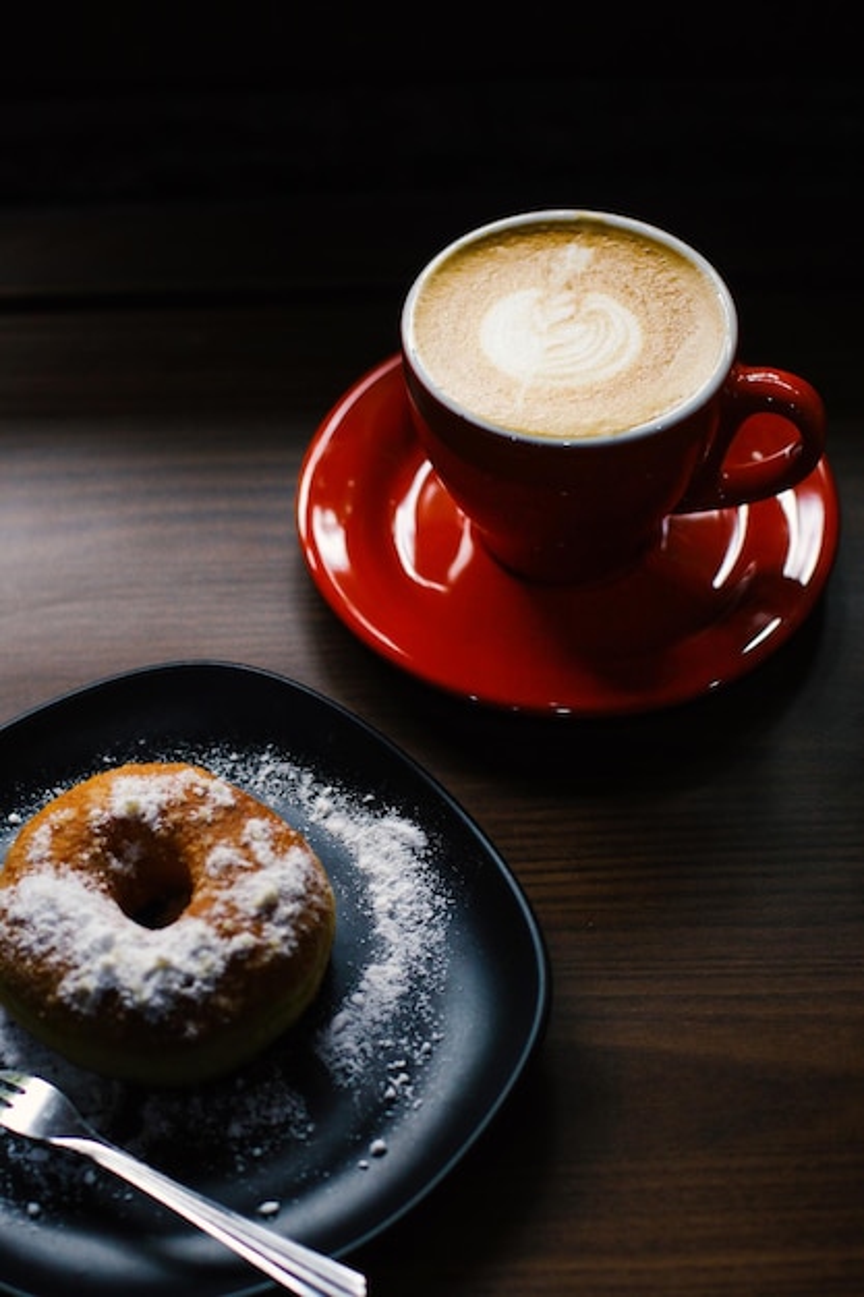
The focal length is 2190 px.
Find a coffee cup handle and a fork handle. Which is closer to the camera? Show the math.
Coffee cup handle: at (759, 458), depth: about 66.5 cm
Fork handle: at (226, 1227), depth: about 51.8 cm
Compare the depths: 51.8 < 66.5
Answer: fork handle
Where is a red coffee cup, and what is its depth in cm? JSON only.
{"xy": [589, 392], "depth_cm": 60.1}
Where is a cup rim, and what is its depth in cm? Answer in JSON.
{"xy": [574, 216], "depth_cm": 63.7}
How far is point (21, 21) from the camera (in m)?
0.791
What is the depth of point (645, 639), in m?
0.627
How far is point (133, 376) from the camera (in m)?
0.708
